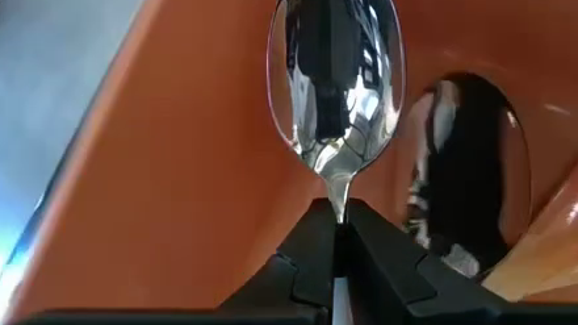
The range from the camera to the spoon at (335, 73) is 98 mm.
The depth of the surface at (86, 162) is 89 mm.
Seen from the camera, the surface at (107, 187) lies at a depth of 96 mm.
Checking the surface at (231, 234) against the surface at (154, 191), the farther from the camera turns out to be the surface at (231, 234).
